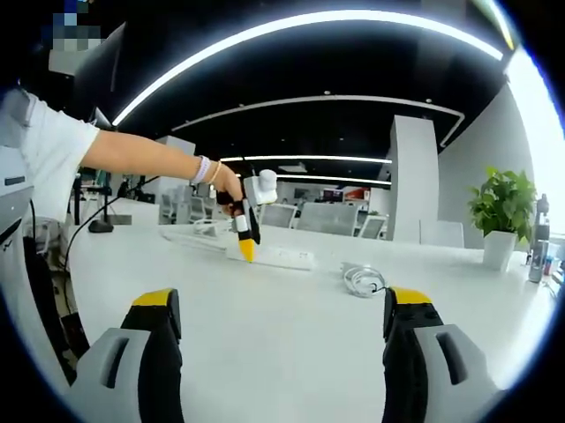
In camera coordinates, the surface at <368, 187> has a depth of 15.5 feet.
The surface at <165, 239> lies at roughly 1.7 feet from the camera.
The z-distance from the camera to the surface at <428, 136> is 7.4 feet.
